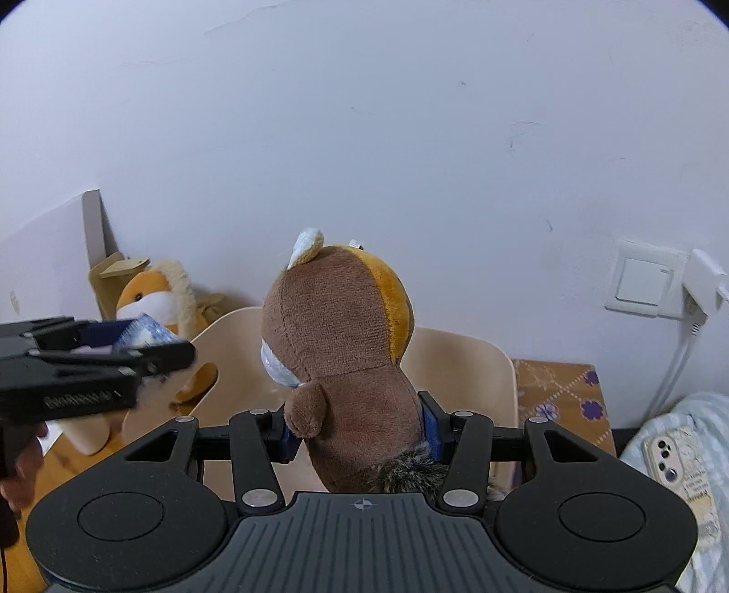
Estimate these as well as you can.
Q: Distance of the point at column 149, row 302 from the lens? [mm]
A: 342
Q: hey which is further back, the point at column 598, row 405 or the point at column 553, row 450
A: point at column 598, row 405
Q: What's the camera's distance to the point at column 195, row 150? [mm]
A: 367
